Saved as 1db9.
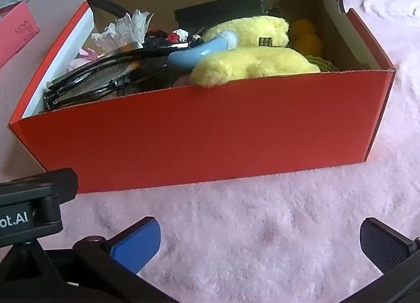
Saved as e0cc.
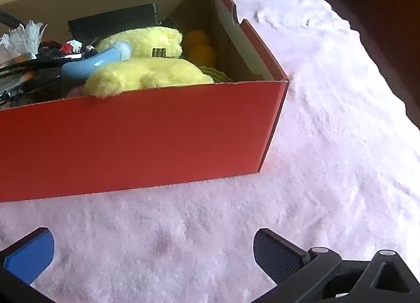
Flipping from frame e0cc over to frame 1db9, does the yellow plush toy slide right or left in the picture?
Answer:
right
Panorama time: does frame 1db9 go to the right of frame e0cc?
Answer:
no
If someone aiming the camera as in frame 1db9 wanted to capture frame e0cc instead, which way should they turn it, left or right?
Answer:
right
